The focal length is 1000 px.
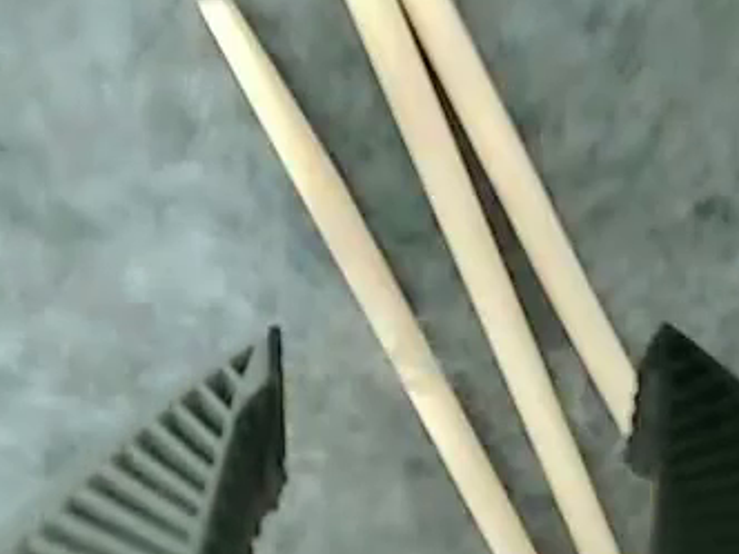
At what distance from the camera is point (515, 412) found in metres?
0.144

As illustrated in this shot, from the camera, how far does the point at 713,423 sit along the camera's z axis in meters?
0.102

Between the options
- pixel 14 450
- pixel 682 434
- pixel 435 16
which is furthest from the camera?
pixel 14 450

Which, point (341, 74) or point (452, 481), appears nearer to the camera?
point (341, 74)

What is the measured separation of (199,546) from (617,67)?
0.077 m

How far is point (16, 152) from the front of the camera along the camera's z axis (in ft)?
0.408

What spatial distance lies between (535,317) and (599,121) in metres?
0.029

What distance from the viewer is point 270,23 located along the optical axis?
0.396 feet

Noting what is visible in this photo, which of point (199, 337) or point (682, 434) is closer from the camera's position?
point (682, 434)

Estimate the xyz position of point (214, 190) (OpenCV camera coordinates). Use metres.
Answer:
(-0.020, -0.011, 0.129)

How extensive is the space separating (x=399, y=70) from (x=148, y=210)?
37 millimetres

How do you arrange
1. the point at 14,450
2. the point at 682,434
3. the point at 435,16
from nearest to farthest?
the point at 682,434
the point at 435,16
the point at 14,450

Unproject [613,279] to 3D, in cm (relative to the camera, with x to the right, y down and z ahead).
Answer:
(3.3, 0.0, 13.7)

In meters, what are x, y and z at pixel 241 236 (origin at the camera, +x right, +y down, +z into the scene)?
(-0.017, -0.005, 0.131)

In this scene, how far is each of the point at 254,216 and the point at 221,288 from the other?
0.44 inches

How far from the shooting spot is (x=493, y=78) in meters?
0.125

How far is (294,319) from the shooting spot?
13.7 centimetres

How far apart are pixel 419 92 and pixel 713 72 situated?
0.038m

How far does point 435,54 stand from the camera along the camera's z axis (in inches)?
4.85

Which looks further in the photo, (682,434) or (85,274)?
(85,274)

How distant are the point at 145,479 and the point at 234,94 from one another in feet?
0.162

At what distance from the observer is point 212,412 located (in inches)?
4.19

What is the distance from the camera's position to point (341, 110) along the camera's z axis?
126 millimetres
